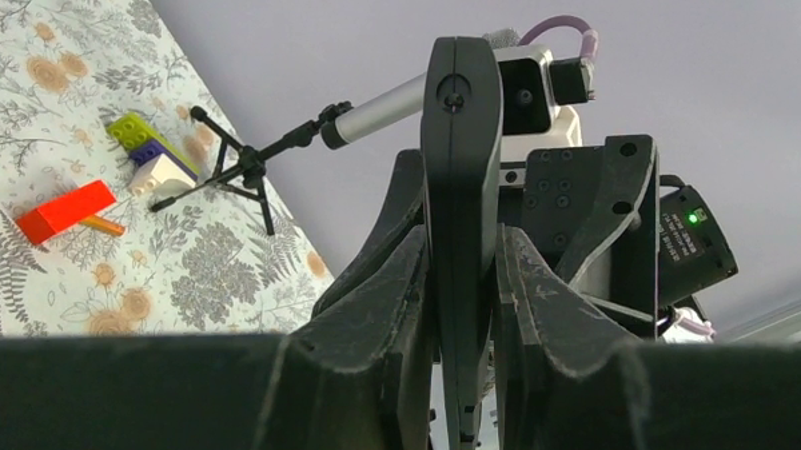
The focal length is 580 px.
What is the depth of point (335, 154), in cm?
84.5
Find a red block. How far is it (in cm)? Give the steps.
Pixel: (82, 203)
Edge pixels: (25, 233), (108, 187)
Apparent size = √((108 − 25)² + (233 − 187)²) = 95 px
Physical size ≈ 7.6 cm
Depth = focal length × physical size / apparent size = 580 × 7.6 / 95 = 46.4 cm
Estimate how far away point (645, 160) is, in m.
0.236
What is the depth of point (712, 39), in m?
0.769
